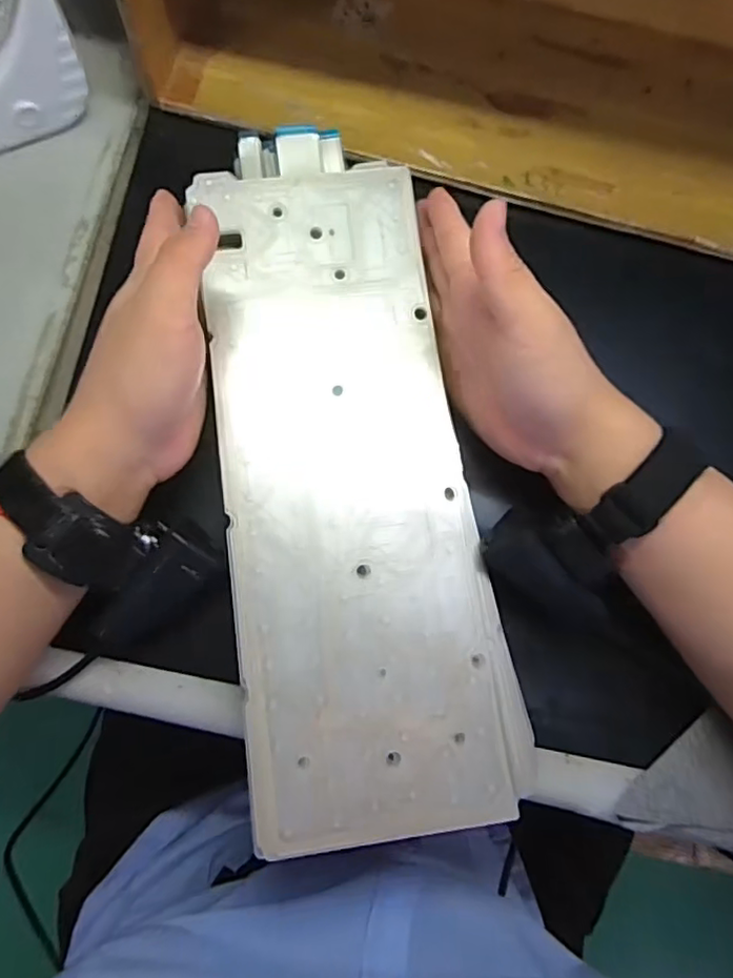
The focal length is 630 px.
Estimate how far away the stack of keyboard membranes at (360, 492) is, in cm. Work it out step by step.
Edge pixels: (317, 130), (393, 841)
Real size: about 38.4 cm
Apparent size = sqrt((393 - 317)^2 + (841 - 130)^2) = 715 px
Distance from the camera = focal length * real size / apparent size = 630 * 38.4 / 715 = 33.8 cm
